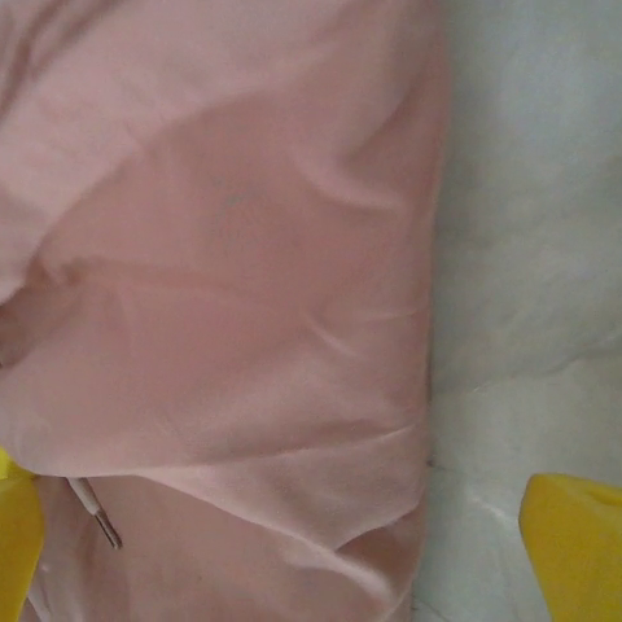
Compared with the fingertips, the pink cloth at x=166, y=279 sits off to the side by 0.03 m left.
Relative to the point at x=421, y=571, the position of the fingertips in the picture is higher.
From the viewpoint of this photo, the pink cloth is 0.16 m away.
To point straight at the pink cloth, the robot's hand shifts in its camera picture up.
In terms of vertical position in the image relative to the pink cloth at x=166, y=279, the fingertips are further down.
